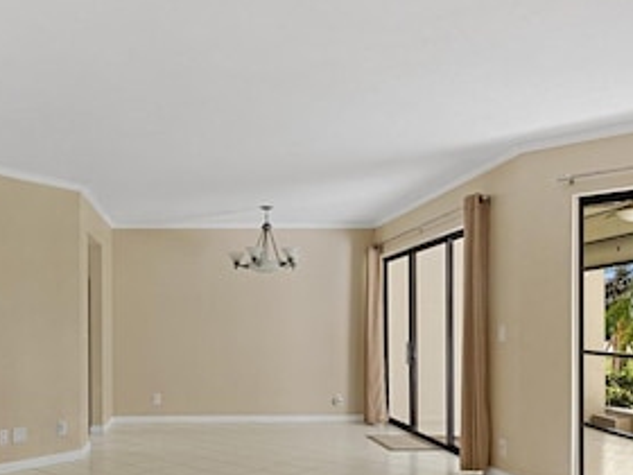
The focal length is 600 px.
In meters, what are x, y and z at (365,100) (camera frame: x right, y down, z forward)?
(0.24, -0.80, 3.97)

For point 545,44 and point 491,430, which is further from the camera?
point 491,430

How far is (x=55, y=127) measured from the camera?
13.3ft

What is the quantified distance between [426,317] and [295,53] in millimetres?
5607

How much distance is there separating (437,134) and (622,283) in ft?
12.1

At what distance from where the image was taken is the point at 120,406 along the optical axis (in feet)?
24.7

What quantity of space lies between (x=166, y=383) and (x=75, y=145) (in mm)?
4200

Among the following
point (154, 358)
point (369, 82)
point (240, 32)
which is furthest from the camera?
point (154, 358)

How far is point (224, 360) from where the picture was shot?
790 centimetres

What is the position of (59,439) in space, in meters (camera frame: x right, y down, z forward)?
(-2.40, 1.88, 5.05)

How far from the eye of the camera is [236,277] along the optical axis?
8097 millimetres

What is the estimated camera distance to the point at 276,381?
800cm

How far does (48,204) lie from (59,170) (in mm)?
387

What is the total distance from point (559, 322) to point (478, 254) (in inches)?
36.5

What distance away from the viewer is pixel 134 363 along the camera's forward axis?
7.65 metres

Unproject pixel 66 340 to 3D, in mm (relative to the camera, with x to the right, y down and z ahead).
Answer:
(-2358, 956, 5218)

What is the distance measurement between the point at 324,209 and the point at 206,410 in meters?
3.07

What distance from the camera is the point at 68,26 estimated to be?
276 cm

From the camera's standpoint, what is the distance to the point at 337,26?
300 cm

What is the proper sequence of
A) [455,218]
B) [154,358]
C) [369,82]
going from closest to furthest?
1. [369,82]
2. [455,218]
3. [154,358]

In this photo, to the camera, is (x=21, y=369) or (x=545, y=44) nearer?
(x=545, y=44)

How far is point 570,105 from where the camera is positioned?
4345mm

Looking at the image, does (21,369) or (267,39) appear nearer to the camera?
(267,39)
